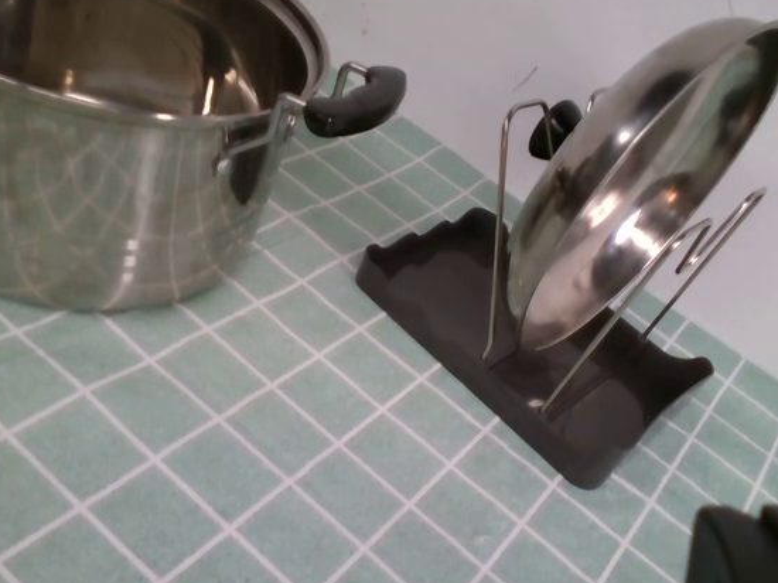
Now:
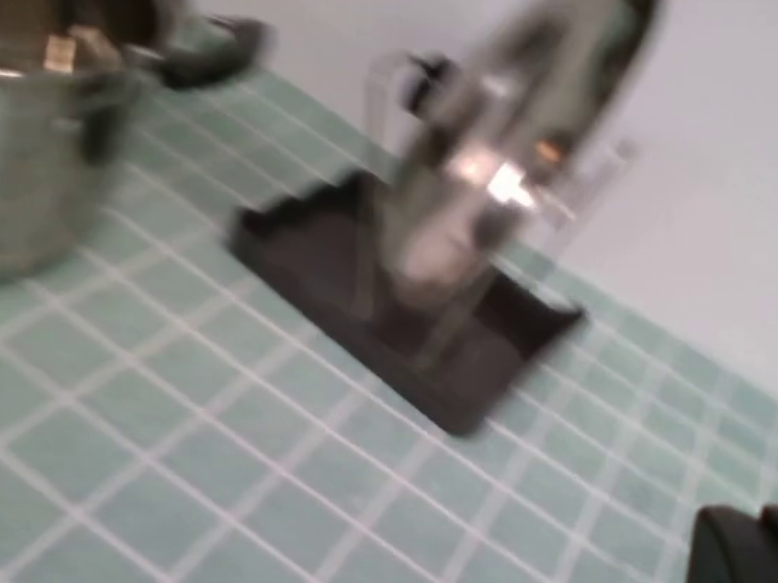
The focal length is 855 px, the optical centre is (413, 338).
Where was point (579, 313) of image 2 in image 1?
[705, 368]
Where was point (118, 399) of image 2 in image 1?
[260, 424]
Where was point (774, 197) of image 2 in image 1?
out of view
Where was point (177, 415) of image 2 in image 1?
[314, 442]
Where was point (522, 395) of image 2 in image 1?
[640, 446]
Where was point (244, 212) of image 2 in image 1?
[371, 249]
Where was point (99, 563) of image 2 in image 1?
[244, 581]
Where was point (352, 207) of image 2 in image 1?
[471, 244]
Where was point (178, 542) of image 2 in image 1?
[315, 567]
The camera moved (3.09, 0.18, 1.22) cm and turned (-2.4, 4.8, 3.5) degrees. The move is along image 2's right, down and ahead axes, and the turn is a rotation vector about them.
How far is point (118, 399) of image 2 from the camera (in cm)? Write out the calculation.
Match in image 1: (260, 424)
Lens distortion: small
Without the rotation = (260, 424) rotated by (2.4, -4.8, -3.5) degrees = (190, 401)
Disparity in x = 190 − 118 = 72 px
Pixels from centre = 190 − 413 = -223 px
Depth = (focal length × move right − pixels from centre × move ahead) ÷ disparity = (855 × 3.09 − (-223) × 1.22) ÷ 72 = (2641.95 − (-272.06)) ÷ 72 = 2914.01 ÷ 72 = 40.5 cm
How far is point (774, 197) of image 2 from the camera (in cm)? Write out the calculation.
Match in image 1: out of view, so can't triangulate
Depth ≈ 56.1 cm
